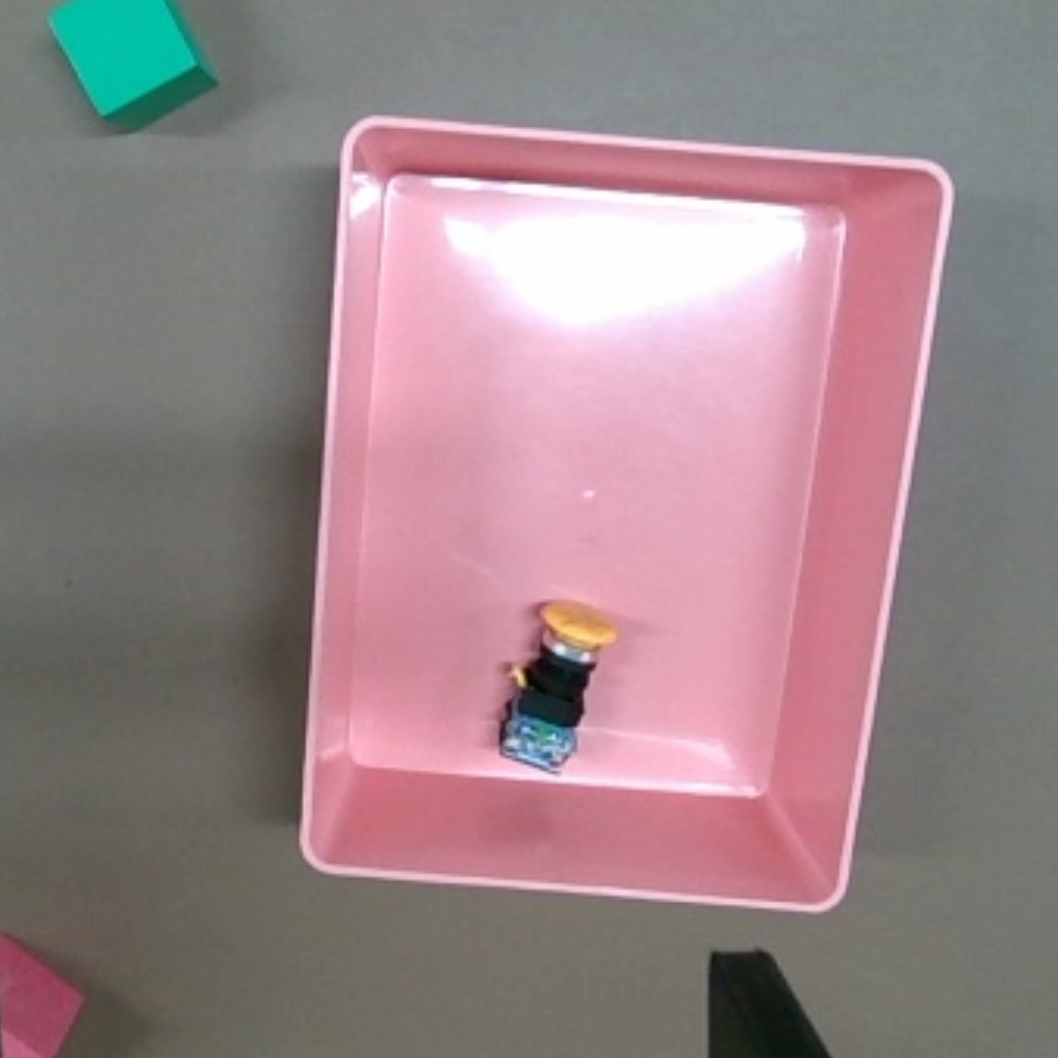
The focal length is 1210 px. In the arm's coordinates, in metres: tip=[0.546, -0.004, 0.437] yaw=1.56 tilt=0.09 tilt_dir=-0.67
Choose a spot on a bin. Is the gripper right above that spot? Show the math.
Bin: at (891, 497)
Going straight down, the gripper lands at: (450, 489)
Gap right in the image ~ 0.184 m
Gap up in the image ~ 0.010 m
Image right, in the arm's axes = (cos(yaw), sin(yaw)) = (cos(1.56), sin(1.56)) = (0.011, 1.000)
Image up, in the arm's axes = (-sin(yaw), cos(yaw)) = (-1.000, 0.011)
Move = gap right * image right + gap up * image up = 0.184 * (0.011, 1.000) + 0.010 * (-1.000, 0.011) = (-0.008, 0.184) m
New position = tip + move = (0.546, -0.004) + (-0.008, 0.184) = (0.538, 0.180) m
Distance to move = sqrt((-0.008)**2 + 0.184**2) = 0.184 m
Lined up (within 0.02 m)? 0.184 >= 0.02, so no
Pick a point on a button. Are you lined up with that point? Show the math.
Button: at (557, 688)
Going straight down, the gripper lands at: (450, 489)
Gap right in the image ~ 0.052 m
Gap up in the image ~ -0.093 m
Image right, in the arm's axes = (cos(yaw), sin(yaw)) = (cos(1.56), sin(1.56)) = (0.011, 1.000)
Image up, in the arm's axes = (-sin(yaw), cos(yaw)) = (-1.000, 0.011)
Move = gap right * image right + gap up * image up = 0.052 * (0.011, 1.000) + (-0.093) * (-1.000, 0.011) = (0.094, 0.051) m
New position = tip + move = (0.546, -0.004) + (0.094, 0.051) = (0.640, 0.047) m
Distance to move = sqrt(0.094**2 + 0.051**2) = 0.107 m
Lined up (within 0.02 m)? 0.107 >= 0.02, so no
